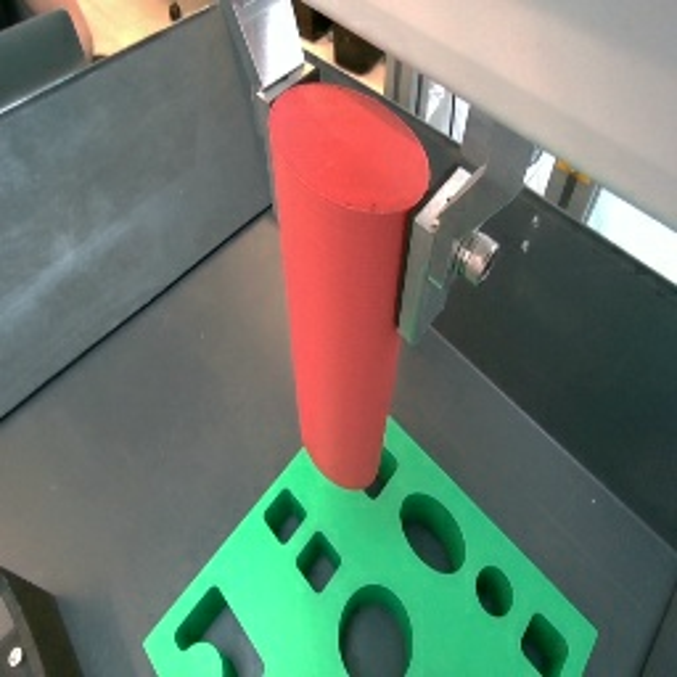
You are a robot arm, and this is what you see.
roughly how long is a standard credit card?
About 8.6 cm

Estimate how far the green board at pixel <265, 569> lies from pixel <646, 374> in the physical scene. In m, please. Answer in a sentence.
The straight-line distance between pixel <646, 374> and the green board at pixel <265, 569> is 0.323 meters.

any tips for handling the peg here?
Keep it upright and turn it so its oval cross-section lines up with the matching hole before lowering it gently.

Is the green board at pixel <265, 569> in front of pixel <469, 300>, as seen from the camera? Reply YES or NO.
YES

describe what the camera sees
A gripper holds a tall red oval peg above a green board with variously shaped holes, inside a dark grey walled work area.

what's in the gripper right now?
A red oval peg

